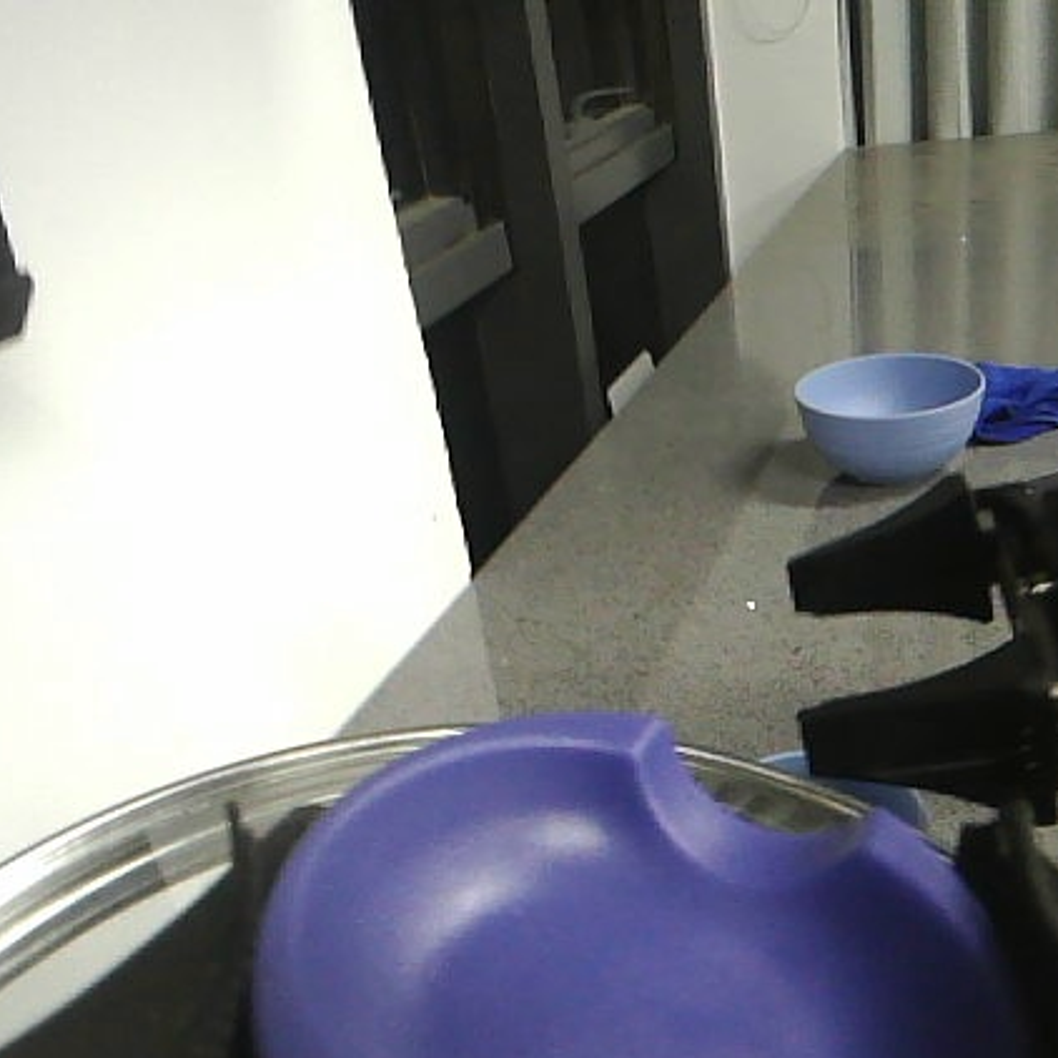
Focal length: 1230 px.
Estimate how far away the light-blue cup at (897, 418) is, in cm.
91.0
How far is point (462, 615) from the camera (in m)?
0.851
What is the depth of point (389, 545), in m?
0.798
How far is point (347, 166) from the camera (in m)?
0.734
